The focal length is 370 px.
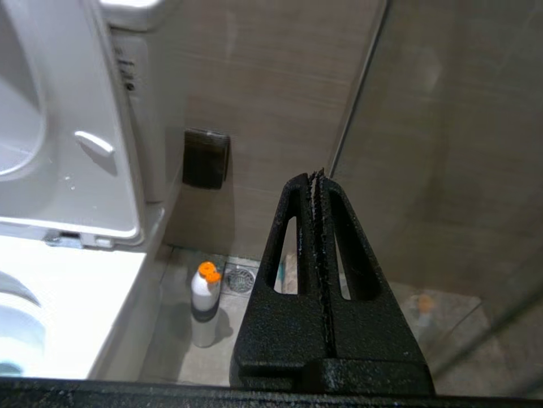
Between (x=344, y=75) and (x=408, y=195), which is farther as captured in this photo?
(x=408, y=195)

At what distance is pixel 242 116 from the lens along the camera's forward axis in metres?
0.73

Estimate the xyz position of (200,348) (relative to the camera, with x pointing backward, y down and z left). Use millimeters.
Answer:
(-863, 341, 169)

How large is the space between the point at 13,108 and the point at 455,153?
2.378 feet

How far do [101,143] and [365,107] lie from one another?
457mm

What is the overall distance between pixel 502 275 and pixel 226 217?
734 millimetres

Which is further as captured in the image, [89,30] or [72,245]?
[72,245]

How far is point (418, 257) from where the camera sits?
3.026ft

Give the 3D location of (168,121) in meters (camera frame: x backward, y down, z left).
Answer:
(-0.515, -0.116, 0.145)

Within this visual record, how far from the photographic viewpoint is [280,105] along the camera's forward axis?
70.7cm

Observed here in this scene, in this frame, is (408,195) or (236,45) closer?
(236,45)

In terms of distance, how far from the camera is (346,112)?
692 millimetres

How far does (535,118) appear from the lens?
0.66 meters

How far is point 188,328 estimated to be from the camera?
0.89 metres

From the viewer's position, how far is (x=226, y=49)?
643 millimetres

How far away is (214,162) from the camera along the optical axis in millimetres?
780

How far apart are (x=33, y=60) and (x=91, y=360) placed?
33.3 centimetres
